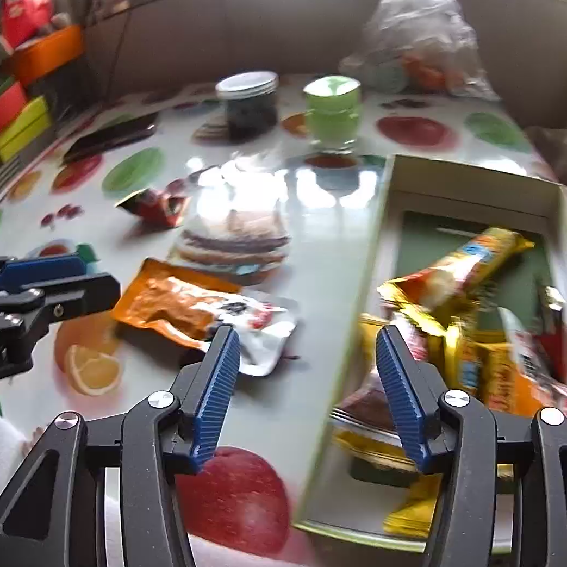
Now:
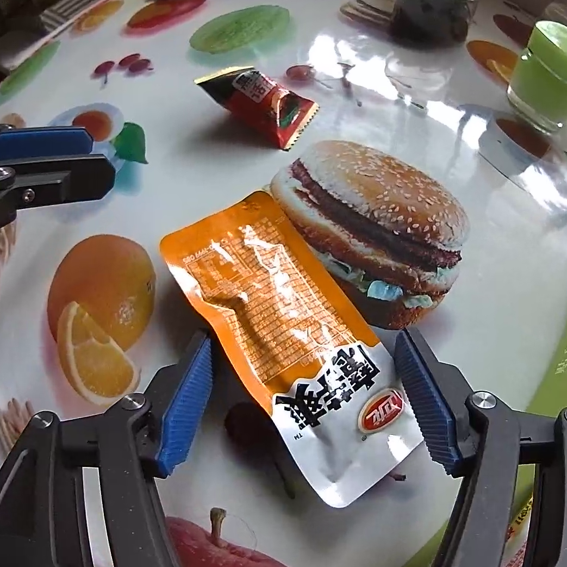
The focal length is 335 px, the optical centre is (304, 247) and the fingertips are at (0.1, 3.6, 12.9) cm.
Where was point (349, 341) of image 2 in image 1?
[231, 293]
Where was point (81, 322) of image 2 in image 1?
[80, 353]
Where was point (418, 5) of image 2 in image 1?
[239, 112]
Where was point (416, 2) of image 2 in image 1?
[236, 111]
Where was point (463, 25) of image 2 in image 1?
[272, 112]
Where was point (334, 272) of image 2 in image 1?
[216, 271]
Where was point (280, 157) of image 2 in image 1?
[175, 232]
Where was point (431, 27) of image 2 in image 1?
[251, 123]
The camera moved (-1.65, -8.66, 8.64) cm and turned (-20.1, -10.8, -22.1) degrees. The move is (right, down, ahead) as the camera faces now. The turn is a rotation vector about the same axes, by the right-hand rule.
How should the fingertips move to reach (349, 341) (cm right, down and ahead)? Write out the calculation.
Same point in image 1: (231, 293)
Lens distortion: small
Without the rotation = (231, 293) rotated by (20.1, 10.8, 22.1) degrees = (304, 158)
Parallax in y = 158 - 341 = -183 px
Pixels from centre = 158 - 247 = -89 px
Depth = (focal length * move down - pixels from centre * move ahead) / parallax = (335 * (-8.66) - (-89) * 8.64) / (-183) = (-2901.1 - (-768.96)) / (-183) = -2132.14 / (-183) = 11.7 cm
Right of the camera: about 1.6 cm
Down from the camera: about 3.4 cm
From the fingertips = (right, down, depth) - fingertips = (1.6, 3.4, 11.7) - (0.1, 3.6, 12.9) = (1.5, -0.2, -1.2) cm
Would the fingertips close on that exact spot? yes
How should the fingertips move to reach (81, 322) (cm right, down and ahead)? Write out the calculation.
Same point in image 1: (80, 353)
Lens distortion: large, but it mostly cancels out here
Without the rotation = (80, 353) rotated by (20.1, 10.8, 22.1) degrees = (163, 160)
Parallax in y = 160 - 322 = -162 px
Pixels from centre = 160 - 247 = -87 px
Depth = (focal length * move down - pixels from centre * move ahead) / parallax = (335 * (-8.66) - (-87) * 8.64) / (-162) = (-2901.1 - (-751.68)) / (-162) = -2149.42 / (-162) = 13.3 cm
Right of the camera: about -10.7 cm
Down from the camera: about 3.6 cm
From the fingertips = (right, down, depth) - fingertips = (-10.7, 3.6, 13.3) - (0.1, 3.6, 12.9) = (-10.8, 0.0, 0.4) cm
Would the fingertips close on that exact spot? no
